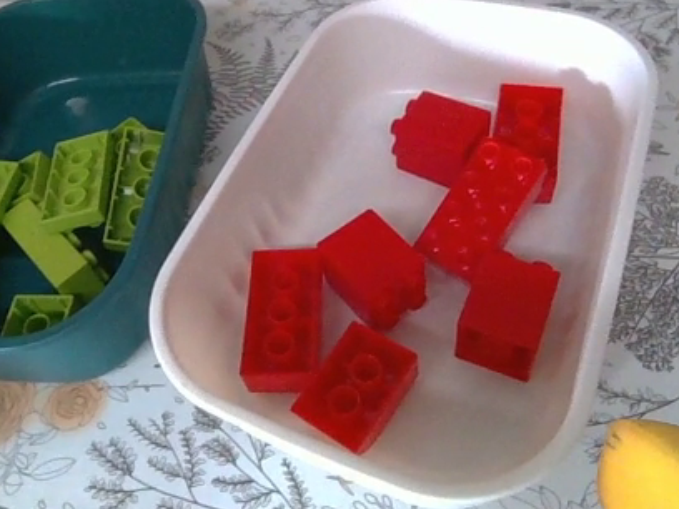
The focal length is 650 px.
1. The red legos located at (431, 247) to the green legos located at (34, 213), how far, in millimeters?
203 millimeters
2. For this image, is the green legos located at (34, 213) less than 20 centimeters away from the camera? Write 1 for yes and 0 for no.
0
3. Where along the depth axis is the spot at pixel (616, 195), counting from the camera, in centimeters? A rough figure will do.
27 centimeters
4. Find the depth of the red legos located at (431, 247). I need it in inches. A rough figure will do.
12 inches
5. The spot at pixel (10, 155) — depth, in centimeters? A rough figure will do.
40 centimeters
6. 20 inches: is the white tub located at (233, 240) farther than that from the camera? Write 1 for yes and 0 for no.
0
